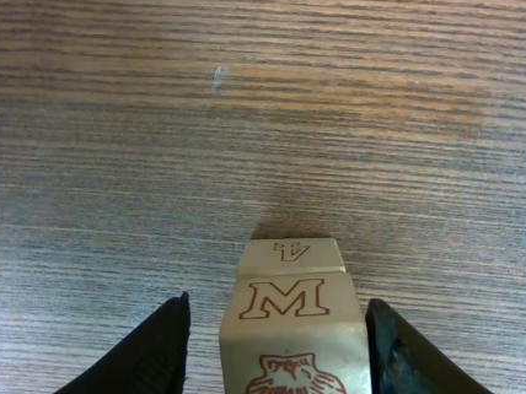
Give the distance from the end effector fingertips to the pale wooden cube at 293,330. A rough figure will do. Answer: 0.02 meters
